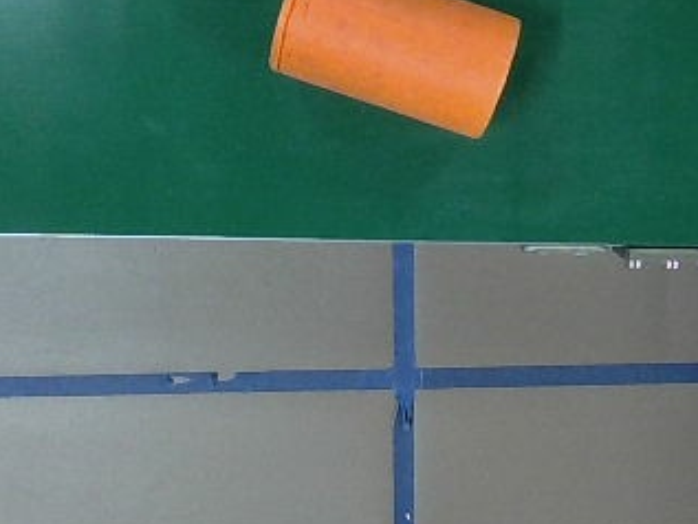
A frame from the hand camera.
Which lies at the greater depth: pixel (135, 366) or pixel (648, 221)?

pixel (135, 366)

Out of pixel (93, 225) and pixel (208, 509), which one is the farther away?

pixel (208, 509)

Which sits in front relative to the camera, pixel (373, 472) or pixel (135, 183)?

pixel (135, 183)

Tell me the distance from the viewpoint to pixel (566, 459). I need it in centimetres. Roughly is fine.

49 centimetres

